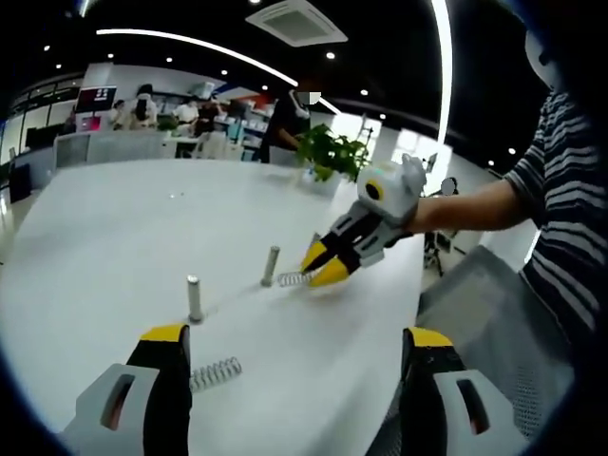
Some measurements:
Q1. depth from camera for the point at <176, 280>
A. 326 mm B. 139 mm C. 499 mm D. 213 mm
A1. D

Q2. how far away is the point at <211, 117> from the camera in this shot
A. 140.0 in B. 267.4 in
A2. A

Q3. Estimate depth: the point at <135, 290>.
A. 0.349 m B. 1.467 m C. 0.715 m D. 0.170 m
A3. D

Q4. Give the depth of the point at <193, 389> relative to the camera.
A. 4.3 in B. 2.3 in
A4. A

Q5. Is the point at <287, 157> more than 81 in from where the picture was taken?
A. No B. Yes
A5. A

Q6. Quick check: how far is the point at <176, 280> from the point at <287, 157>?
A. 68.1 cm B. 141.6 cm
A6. B

